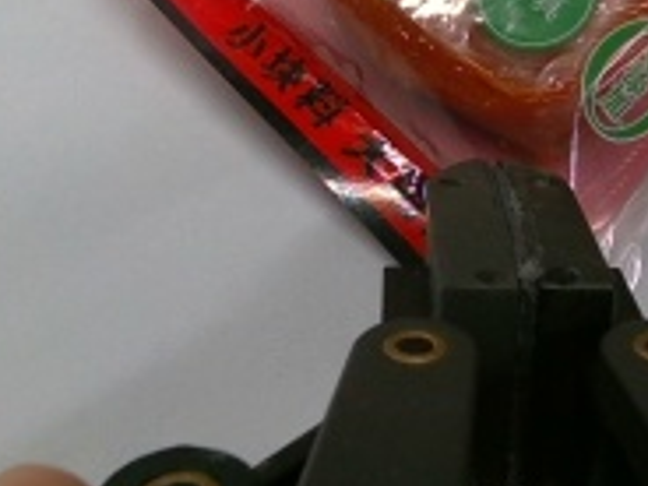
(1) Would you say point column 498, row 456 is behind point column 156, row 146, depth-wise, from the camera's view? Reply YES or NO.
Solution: NO.
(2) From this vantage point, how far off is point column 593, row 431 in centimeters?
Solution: 7.1 centimetres, roughly.
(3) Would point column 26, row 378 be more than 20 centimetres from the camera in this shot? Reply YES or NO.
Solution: NO.
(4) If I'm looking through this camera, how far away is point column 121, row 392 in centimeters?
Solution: 10.4 centimetres or so.
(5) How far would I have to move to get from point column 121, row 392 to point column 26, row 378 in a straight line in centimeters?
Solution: I get 1.3 centimetres.
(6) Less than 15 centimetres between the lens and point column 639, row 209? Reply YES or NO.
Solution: YES.
